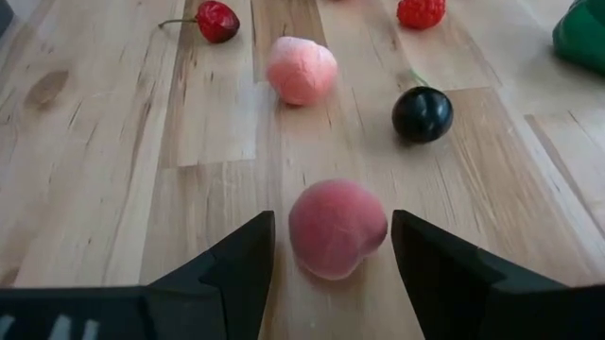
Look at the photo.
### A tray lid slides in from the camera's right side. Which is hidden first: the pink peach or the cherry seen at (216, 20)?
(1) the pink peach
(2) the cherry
1

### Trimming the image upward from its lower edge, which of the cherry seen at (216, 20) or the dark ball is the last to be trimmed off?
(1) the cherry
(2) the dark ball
1

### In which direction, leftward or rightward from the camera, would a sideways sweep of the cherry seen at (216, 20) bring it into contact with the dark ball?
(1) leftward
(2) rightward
2

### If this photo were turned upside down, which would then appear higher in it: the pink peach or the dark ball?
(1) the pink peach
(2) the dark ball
1

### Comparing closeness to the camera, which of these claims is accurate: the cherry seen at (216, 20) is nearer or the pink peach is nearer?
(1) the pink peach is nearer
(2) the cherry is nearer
1

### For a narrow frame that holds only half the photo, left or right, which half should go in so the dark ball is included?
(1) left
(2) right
2

